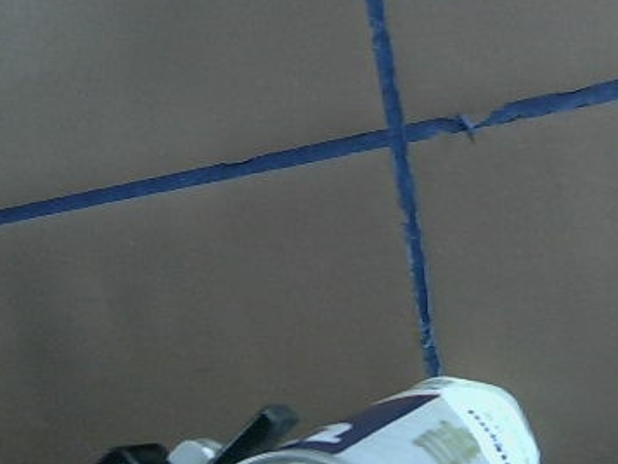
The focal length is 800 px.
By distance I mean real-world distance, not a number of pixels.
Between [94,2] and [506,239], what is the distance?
0.981 feet

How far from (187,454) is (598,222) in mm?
237

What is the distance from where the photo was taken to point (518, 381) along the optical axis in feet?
1.335

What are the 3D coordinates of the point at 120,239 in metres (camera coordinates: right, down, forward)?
(-0.117, 0.005, 0.500)

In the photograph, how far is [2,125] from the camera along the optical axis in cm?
53.7

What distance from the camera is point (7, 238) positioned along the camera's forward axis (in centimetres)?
53.3

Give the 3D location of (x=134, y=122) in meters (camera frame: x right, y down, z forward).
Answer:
(-0.108, -0.068, 0.498)

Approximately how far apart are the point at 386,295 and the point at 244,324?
0.288ft

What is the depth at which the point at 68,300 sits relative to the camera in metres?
0.514

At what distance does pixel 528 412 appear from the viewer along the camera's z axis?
40.5 centimetres

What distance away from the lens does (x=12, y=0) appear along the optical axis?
0.536 meters

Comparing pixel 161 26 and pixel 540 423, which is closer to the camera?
pixel 540 423

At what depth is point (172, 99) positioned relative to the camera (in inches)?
19.21

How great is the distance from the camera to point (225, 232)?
0.472m

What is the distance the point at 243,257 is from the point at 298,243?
0.118ft

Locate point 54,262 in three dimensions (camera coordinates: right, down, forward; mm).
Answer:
(-164, 19, 519)

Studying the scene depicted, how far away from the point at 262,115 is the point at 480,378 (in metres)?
0.192

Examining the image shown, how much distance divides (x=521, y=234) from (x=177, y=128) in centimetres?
21.4

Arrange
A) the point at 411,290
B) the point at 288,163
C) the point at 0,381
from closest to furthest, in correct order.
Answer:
the point at 411,290 → the point at 288,163 → the point at 0,381

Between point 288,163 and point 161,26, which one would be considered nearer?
point 288,163

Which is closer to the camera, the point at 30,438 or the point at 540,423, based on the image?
the point at 540,423

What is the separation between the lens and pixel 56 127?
520mm

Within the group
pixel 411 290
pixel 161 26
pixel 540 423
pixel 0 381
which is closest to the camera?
pixel 540 423
